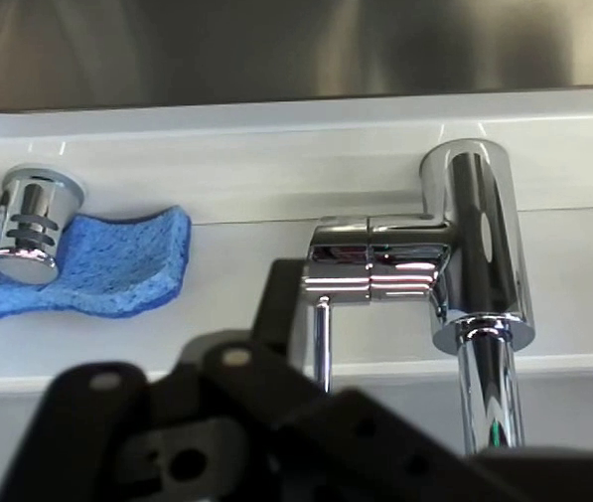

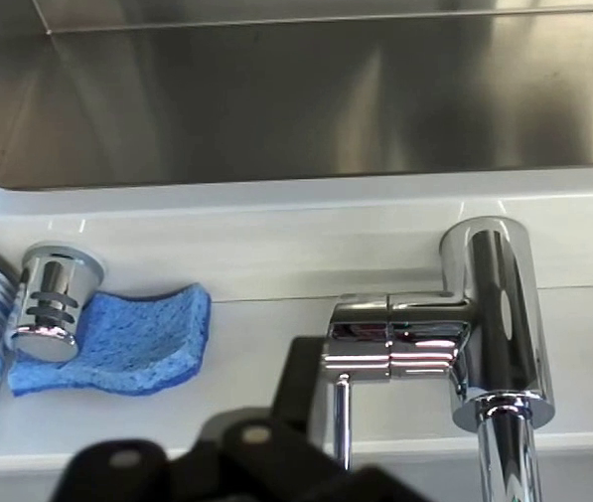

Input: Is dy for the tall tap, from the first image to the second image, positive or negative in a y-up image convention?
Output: negative
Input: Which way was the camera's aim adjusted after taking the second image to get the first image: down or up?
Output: down
